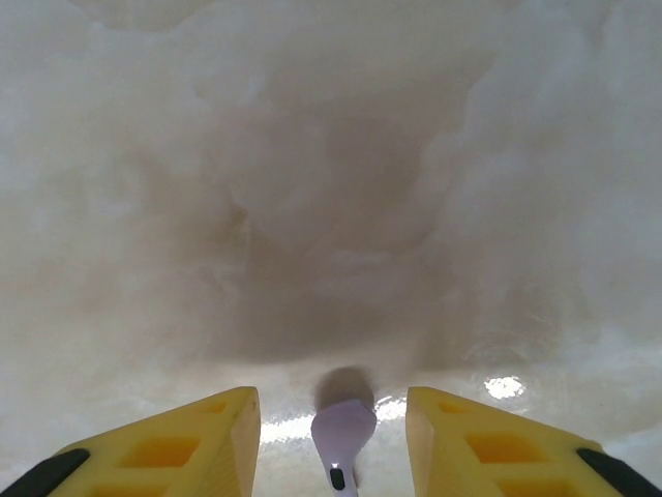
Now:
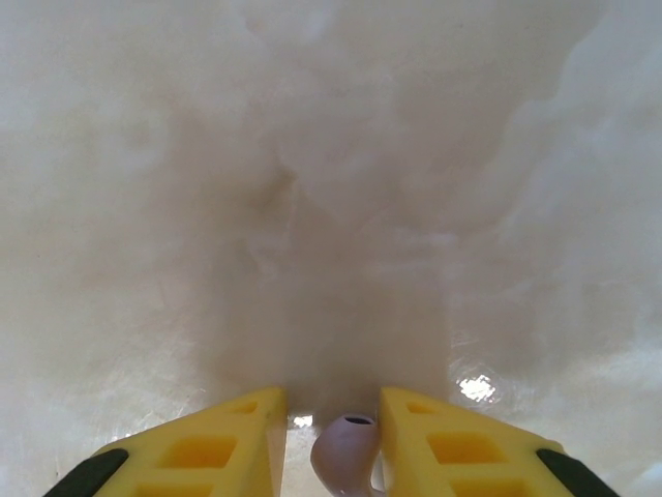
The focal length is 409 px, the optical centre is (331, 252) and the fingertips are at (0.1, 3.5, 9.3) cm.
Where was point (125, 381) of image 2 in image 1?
[125, 390]
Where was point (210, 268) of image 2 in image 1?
[183, 293]
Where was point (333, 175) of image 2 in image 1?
[278, 210]
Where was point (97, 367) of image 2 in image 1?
[101, 379]
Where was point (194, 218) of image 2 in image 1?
[166, 253]
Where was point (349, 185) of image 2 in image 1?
[292, 218]
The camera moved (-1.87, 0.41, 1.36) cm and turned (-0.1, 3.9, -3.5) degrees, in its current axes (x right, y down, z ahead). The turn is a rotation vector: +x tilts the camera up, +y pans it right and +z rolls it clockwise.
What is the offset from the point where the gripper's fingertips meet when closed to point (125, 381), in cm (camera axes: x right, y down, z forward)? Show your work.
Match in image 1: (125, 390)
Lens distortion: small
Corrected for the turn = (125, 390) rotated by (0.1, -3.9, 3.5) degrees = (80, 380)
Parallax in x = 80 − 125 = -45 px
Pixels from centre = 80 − 331 = -251 px
Depth = (focal length × move right − pixels from centre × move ahead) ÷ parallax = (409 × (-1.87) − (-251) × 1.36) ÷ (-45) = (-764.83 − (-341.36)) ÷ (-45) = -423.47 ÷ (-45) = 9.4 cm
Right of the camera = (x − centre x) × depth ÷ focal length = (125 − 331) × 9.4 ÷ 409 = -4.7 cm
Down from the camera = (y − centre y) × depth ÷ focal length = (381 − 252) × 9.4 ÷ 409 = 3.0 cm
Offset = (right, down, depth) − fingertips = (-4.7, 3.0, 9.4) − (0.1, 3.5, 9.3) = (-4.8, -0.5, 0.1) cm
Between the fingers? maybe
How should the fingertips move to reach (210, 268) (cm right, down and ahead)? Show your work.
Match in image 1: (183, 293)
Lens distortion: small
Corrected for the turn = (183, 293) rotated by (0.1, -3.9, 3.5) degrees = (148, 283)
Parallax in x = 148 − 210 = -62 px
Pixels from centre = 148 − 331 = -183 px
Depth = (focal length × move right − pixels from centre × move ahead) ÷ parallax = (409 × (-1.87) − (-183) × 1.36) ÷ (-62) = (-764.83 − (-248.88)) ÷ (-62) = -515.95 ÷ (-62) = 8.3 cm
Right of the camera = (x − centre x) × depth ÷ focal length = (210 − 331) × 8.3 ÷ 409 = -2.5 cm
Down from the camera = (y − centre y) × depth ÷ focal length = (268 − 252) × 8.3 ÷ 409 = 0.3 cm
Offset = (right, down, depth) − fingertips = (-2.5, 0.3, 8.3) − (0.1, 3.5, 9.3) = (-2.6, -3.2, -1.0) cm
Between the fingers? no
